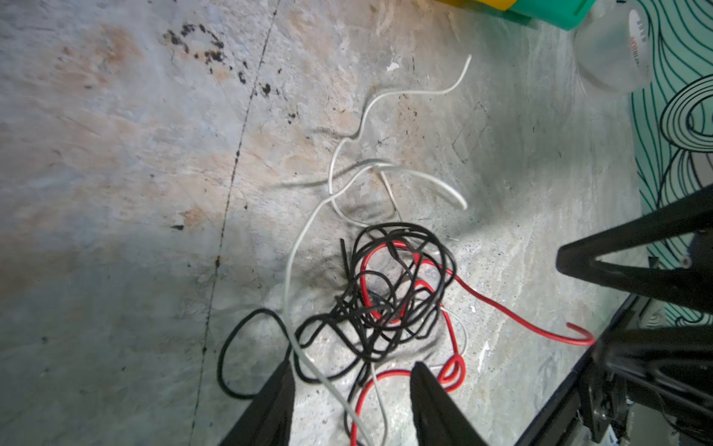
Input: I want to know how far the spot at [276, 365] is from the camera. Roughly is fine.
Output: 12cm
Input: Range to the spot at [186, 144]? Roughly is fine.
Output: 10cm
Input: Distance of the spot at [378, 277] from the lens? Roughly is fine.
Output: 15cm
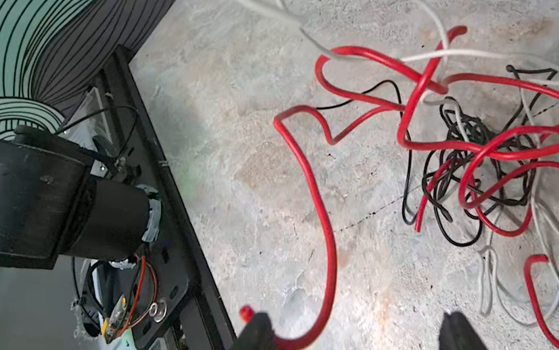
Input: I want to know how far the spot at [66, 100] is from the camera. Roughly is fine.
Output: 65cm
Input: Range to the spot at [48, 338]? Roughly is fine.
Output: 49cm
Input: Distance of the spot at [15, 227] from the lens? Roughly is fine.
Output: 32cm
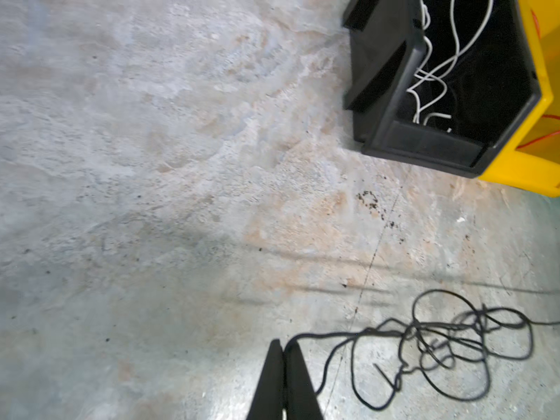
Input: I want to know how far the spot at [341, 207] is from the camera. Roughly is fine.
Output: 19cm
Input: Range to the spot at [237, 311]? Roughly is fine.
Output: 15cm
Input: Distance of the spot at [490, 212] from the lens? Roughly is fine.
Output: 25cm
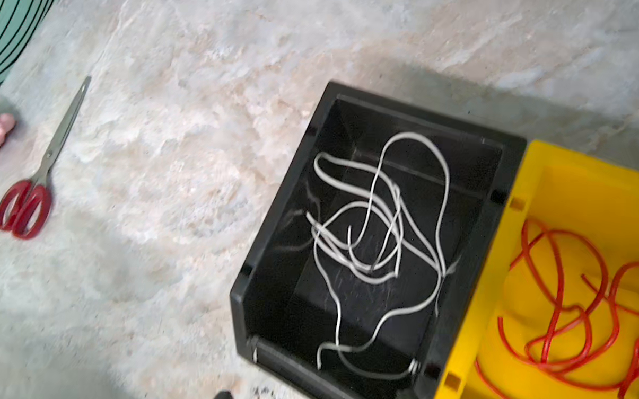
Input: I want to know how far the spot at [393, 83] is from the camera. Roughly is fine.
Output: 31cm
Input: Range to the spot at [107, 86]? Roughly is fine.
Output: 39cm
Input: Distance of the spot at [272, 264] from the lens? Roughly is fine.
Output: 23cm
